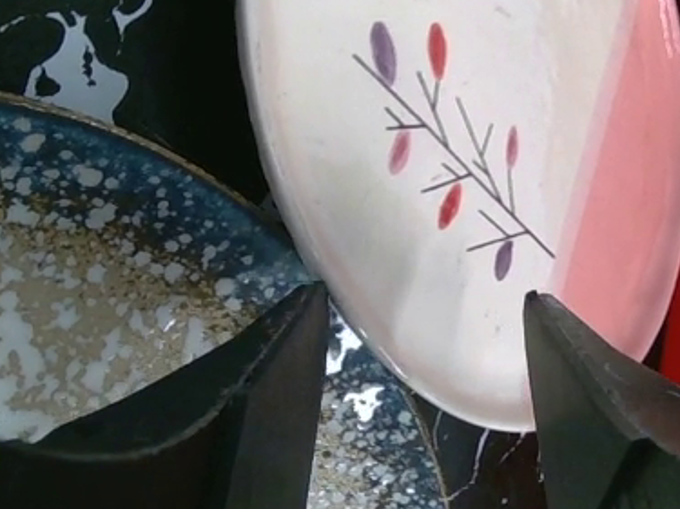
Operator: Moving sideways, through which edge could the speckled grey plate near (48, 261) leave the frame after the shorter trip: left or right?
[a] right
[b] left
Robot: [b]
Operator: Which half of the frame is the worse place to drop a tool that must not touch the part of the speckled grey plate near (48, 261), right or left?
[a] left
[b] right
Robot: [a]
